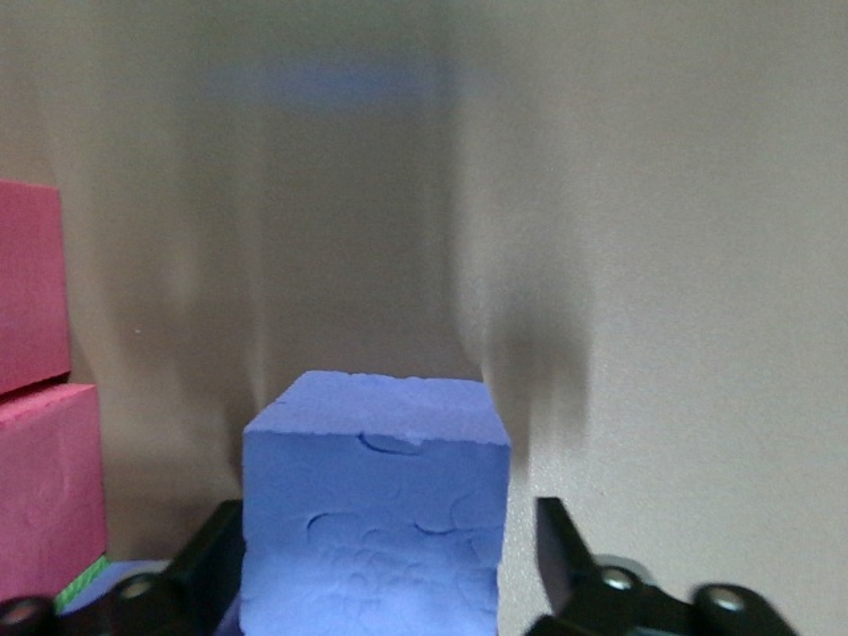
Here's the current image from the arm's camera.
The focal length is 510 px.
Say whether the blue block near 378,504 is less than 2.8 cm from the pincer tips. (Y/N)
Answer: N
